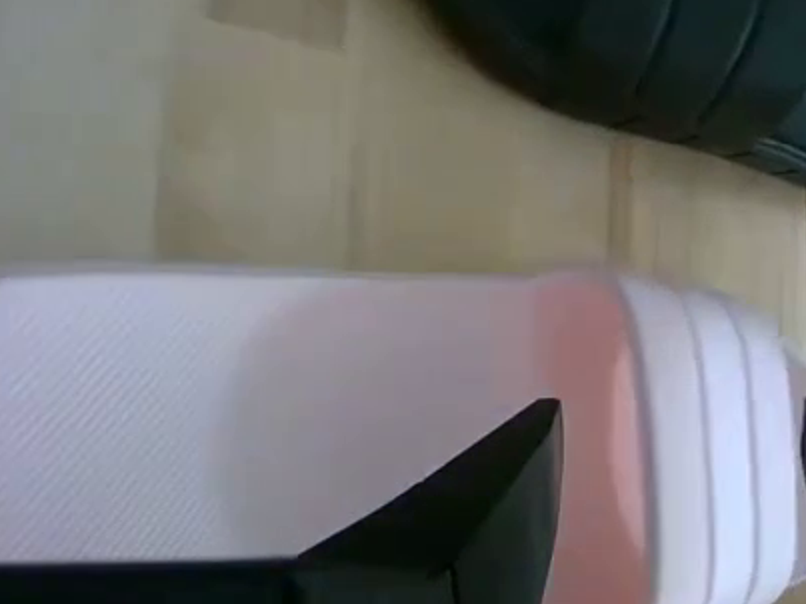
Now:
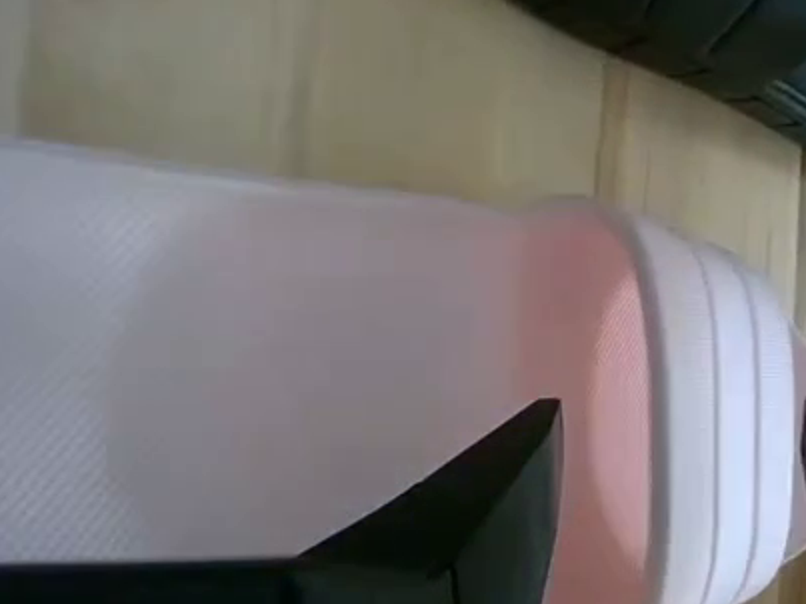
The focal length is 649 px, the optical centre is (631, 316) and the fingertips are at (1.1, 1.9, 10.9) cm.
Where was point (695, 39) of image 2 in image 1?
[679, 115]
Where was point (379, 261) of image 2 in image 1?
[423, 325]
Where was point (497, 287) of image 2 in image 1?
[521, 340]
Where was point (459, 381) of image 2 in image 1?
[494, 420]
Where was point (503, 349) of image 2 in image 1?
[529, 392]
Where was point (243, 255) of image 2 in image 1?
[321, 327]
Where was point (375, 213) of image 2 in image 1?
[418, 287]
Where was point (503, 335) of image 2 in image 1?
[529, 380]
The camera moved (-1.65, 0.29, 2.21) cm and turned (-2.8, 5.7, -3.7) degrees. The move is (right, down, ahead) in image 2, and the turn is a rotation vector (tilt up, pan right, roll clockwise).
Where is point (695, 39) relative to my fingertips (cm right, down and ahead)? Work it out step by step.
Match in image 1: (679, 115)
Lens distortion: small
Corrected for the turn = (679, 115) rotated by (2.8, -5.7, 3.7) degrees = (629, 82)
Shift in x = 629 - 695 = -66 px
Pixels from centre = 629 - 631 = -2 px
Depth = (focal length · move right - pixels from centre · move ahead) / shift = (649 · (-1.65) - (-2) · 2.21) / (-66) = (-1070.85 - (-4.42)) / (-66) = -1066.43 / (-66) = 16.2 cm
Right of the camera = (x - centre x) · depth / focal length = (695 - 631) · 16.2 / 649 = 1.6 cm
Down from the camera = (y - centre y) · depth / focal length = (39 - 316) · 16.2 / 649 = -6.9 cm
Offset = (right, down, depth) - fingertips = (1.6, -6.9, 16.2) - (1.1, 1.9, 10.9) = (0.5, -8.8, 5.3) cm
Would the fingertips close on that exact spot? no
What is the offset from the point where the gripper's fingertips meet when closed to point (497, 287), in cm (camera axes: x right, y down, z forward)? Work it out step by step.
Match in image 1: (521, 340)
Lens distortion: small
Corrected for the turn = (521, 340) rotated by (2.8, -5.7, 3.7) degrees = (453, 299)
Shift in x = 453 - 497 = -44 px
Pixels from centre = 453 - 631 = -178 px
Depth = (focal length · move right - pixels from centre · move ahead) / shift = (649 · (-1.65) - (-178) · 2.21) / (-44) = (-1070.85 - (-393.38)) / (-44) = -677.47 / (-44) = 15.4 cm
Right of the camera = (x - centre x) · depth / focal length = (497 - 631) · 15.4 / 649 = -3.2 cm
Down from the camera = (y - centre y) · depth / focal length = (287 - 316) · 15.4 / 649 = -0.7 cm
Offset = (right, down, depth) - fingertips = (-3.2, -0.7, 15.4) - (1.1, 1.9, 10.9) = (-4.3, -2.6, 4.5) cm
Would the fingertips close on that exact spot? no
